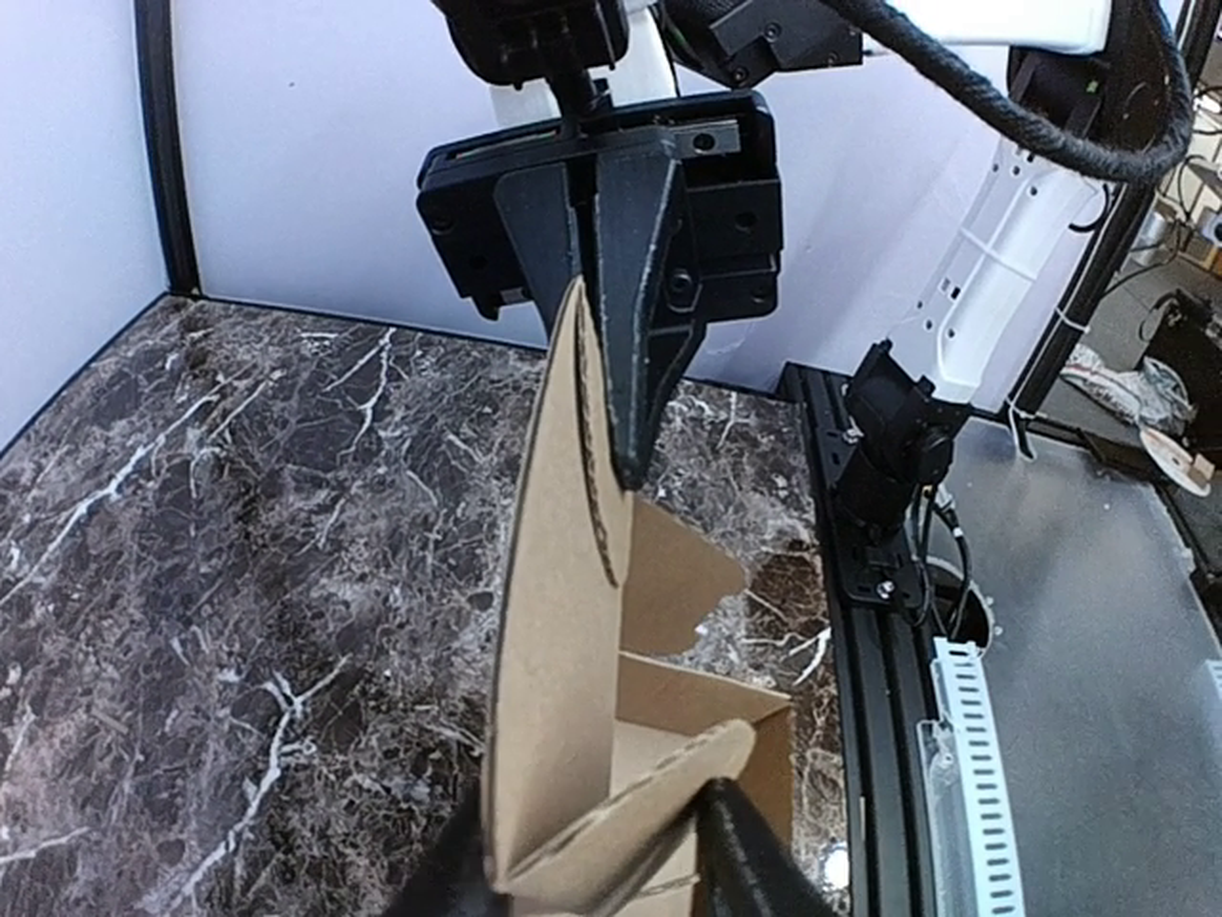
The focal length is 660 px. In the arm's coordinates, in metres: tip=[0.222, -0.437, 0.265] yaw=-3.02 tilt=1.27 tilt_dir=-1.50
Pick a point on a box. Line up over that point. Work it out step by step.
Box: pixel (554, 631)
Spot straight below the gripper: below the picture
Error right in the picture ≈ -0.011 m
Error up in the picture ≈ 0.018 m
Picture right, in the arm's axes = (cos(yaw), sin(yaw)) = (cos(-3.02), sin(-3.02)) = (-0.993, -0.121)
Picture up, in the arm's axes = (-sin(yaw), cos(yaw)) = (0.121, -0.993)
Move = error right * picture right + error up * picture up = -0.011 * (-0.993, -0.121) + 0.018 * (0.121, -0.993) = (0.013, -0.017) m
Target = tip + move = (0.222, -0.437) + (0.013, -0.017) = (0.235, -0.454) m
Length of the move = sqrt(0.013^2 + (-0.017)^2) = 0.021 m
Lined up before the move (within 0.02 m)? 0.021 >= 0.02, so no
